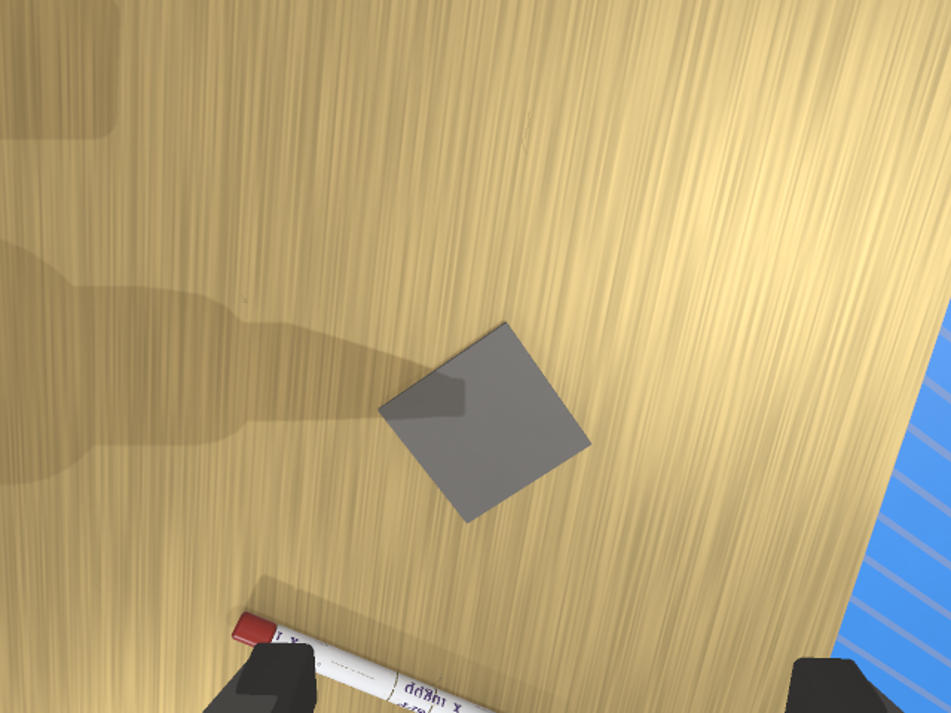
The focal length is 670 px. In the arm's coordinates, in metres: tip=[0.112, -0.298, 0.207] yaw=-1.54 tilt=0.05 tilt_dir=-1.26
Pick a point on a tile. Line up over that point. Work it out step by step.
Tile: pixel (485, 424)
Going straight down, the gripper lands at: (503, 422)
Gap right in the image ≈ -0.006 m
Gap up in the image ≈ -0.001 m
Image right, in the arm's axes = (cos(yaw), sin(yaw)) = (cos(-1.54), sin(-1.54)) = (0.031, -1.000)
Image up, in the arm's axes = (-sin(yaw), cos(yaw)) = (1.000, 0.031)
Move = gap right · image right + gap up · image up = -0.006 · (0.031, -1.000) + (-0.001) · (1.000, 0.031) = (-0.001, 0.006) m
Goal = tip + move = (0.112, -0.298) + (-0.001, 0.006) = (0.111, -0.292) m
Distance to move = √((-0.001)² + 0.006²) = 0.006 m
Lined up to begin with (within 0.02 m)? 0.006 < 0.02, so yes
